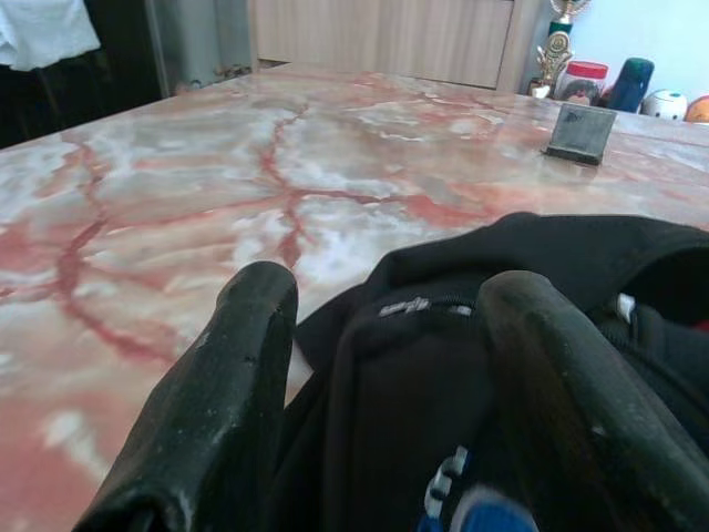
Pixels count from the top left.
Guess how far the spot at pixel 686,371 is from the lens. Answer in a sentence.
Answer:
The z-distance from the camera to the spot at pixel 686,371 is 133 mm.
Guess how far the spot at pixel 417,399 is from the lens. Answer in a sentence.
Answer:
The z-distance from the camera to the spot at pixel 417,399 is 135 mm.
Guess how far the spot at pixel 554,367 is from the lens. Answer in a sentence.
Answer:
The z-distance from the camera to the spot at pixel 554,367 is 71 mm.
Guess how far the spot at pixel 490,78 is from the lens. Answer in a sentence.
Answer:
The z-distance from the camera to the spot at pixel 490,78 is 883 mm.
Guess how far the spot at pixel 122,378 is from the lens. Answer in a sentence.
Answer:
The z-distance from the camera to the spot at pixel 122,378 is 215 mm.
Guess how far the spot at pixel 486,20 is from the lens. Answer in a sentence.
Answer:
The z-distance from the camera to the spot at pixel 486,20 is 840 mm.
